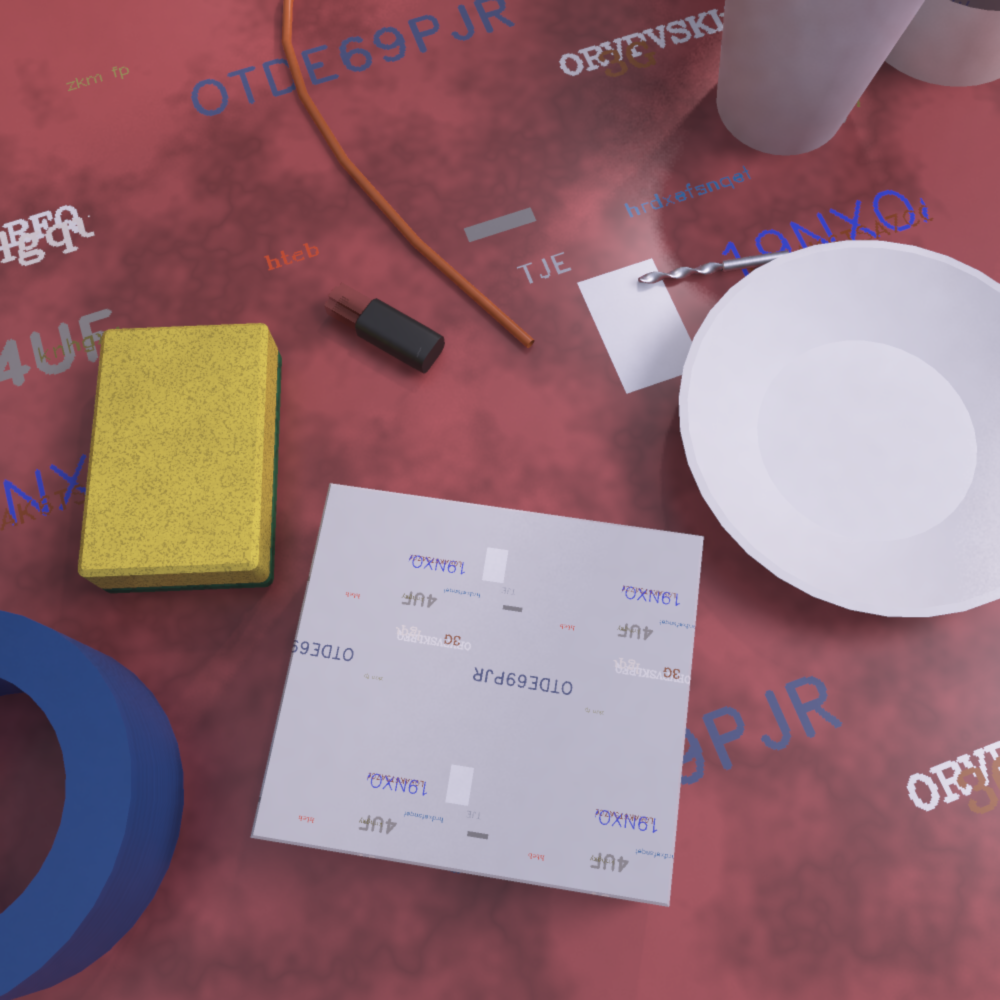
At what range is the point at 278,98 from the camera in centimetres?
42.2

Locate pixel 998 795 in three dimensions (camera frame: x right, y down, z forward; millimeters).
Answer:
(161, 96, 326)

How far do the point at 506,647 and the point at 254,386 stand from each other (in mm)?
130

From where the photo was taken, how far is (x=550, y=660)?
0.982ft

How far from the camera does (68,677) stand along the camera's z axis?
0.29 metres

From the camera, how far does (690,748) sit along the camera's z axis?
33.2 cm

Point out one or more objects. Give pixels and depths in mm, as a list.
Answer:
- plate [855,425]: 365 mm
- sponge [183,460]: 341 mm

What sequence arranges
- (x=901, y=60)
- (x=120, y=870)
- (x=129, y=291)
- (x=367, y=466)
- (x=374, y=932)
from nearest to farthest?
(x=120, y=870), (x=374, y=932), (x=367, y=466), (x=129, y=291), (x=901, y=60)

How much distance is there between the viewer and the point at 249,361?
1.158 feet

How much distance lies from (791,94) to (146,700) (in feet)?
1.02

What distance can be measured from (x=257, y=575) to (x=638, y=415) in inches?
5.82

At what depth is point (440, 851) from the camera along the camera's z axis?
282 mm

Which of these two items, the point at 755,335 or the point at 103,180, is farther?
the point at 103,180

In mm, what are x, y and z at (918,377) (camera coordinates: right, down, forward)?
(154, -45, 371)

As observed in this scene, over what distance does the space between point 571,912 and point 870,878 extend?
0.10 m

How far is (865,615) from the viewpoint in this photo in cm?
34.6

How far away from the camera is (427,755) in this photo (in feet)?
0.95

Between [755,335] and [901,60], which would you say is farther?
[901,60]
